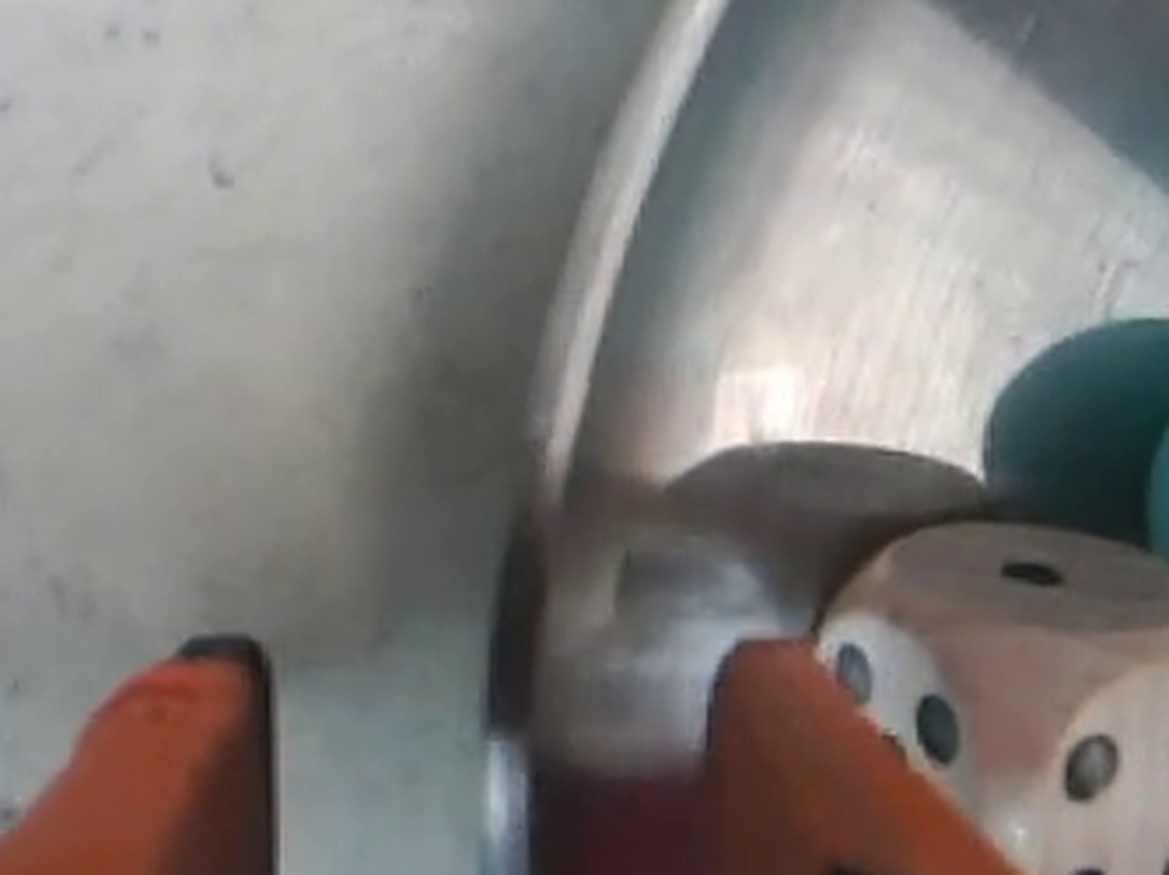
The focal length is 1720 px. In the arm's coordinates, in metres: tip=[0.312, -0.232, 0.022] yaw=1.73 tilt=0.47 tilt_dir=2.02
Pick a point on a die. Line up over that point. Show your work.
Die: at (1051, 715)
Where the gripper would land: (385, 642)
Gap right in the picture: about 0.041 m
Gap up in the picture: about -0.001 m
Picture right, in the arm's axes = (cos(yaw), sin(yaw)) = (cos(1.73), sin(1.73)) = (-0.159, 0.987)
Picture up, in the arm's axes = (-sin(yaw), cos(yaw)) = (-0.987, -0.159)
Move = gap right * picture right + gap up * picture up = 0.041 * (-0.159, 0.987) + (-0.001) * (-0.987, -0.159) = (-0.006, 0.041) m
Goal = tip + move = (0.312, -0.232) + (-0.006, 0.041) = (0.306, -0.191) m
Length of the move = sqrt((-0.006)^2 + 0.041^2) = 0.041 m
Lined up before moving (within 0.02 m)? 0.041 >= 0.02, so no
